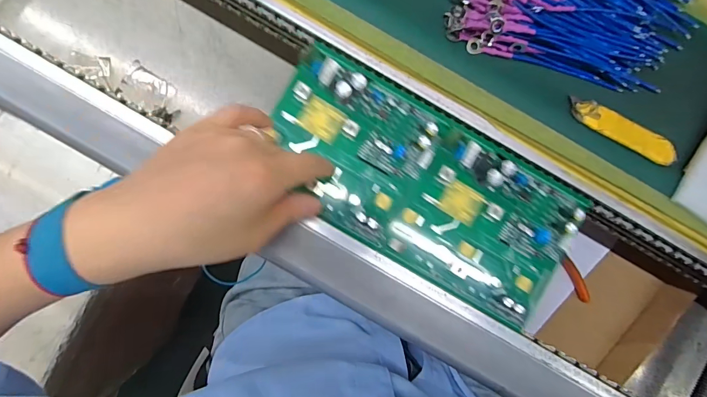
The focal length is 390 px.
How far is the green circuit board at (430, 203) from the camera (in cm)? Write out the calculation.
Opposite edges: (275, 104), (557, 267)
Real span across the line of sight ≈ 25.8 cm
Span in pixels = √((557 - 275)² + (267 - 104)²) = 326 px
Depth = focal length · real span / span in pixels = 390 · 25.8 / 326 = 30.9 cm
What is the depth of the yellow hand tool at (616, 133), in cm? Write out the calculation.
Opposite edges: (569, 102), (677, 159)
Real span across the line of sight ≈ 9.6 cm
Span in pixels = √((677 - 569)² + (159 - 102)²) = 122 px
Depth = focal length · real span / span in pixels = 390 · 9.6 / 122 = 30.7 cm
